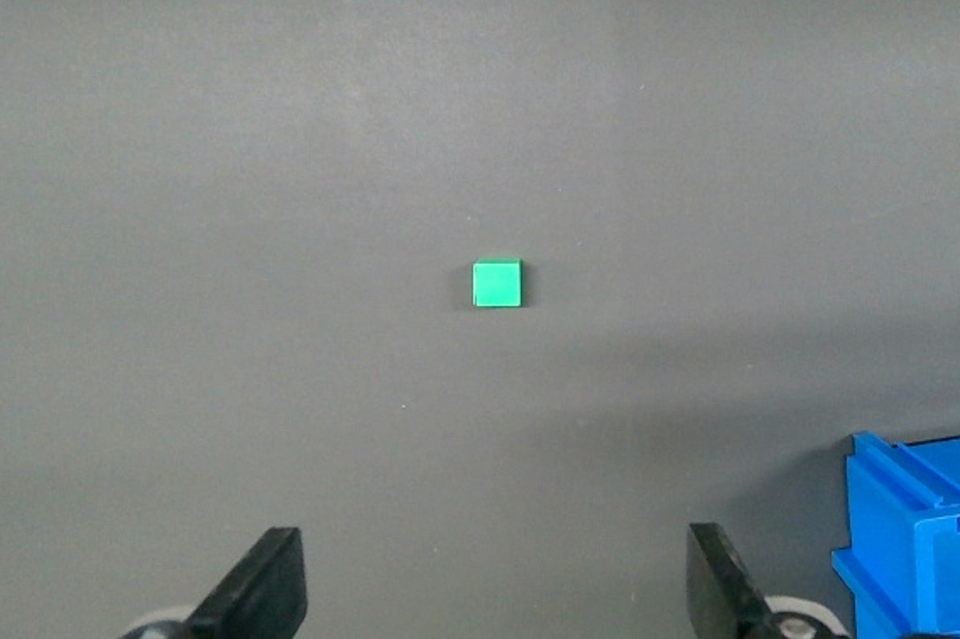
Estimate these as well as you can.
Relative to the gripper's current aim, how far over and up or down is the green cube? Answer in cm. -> 2.6 cm to the left, 5.9 cm up
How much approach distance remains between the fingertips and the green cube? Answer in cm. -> 38.6 cm
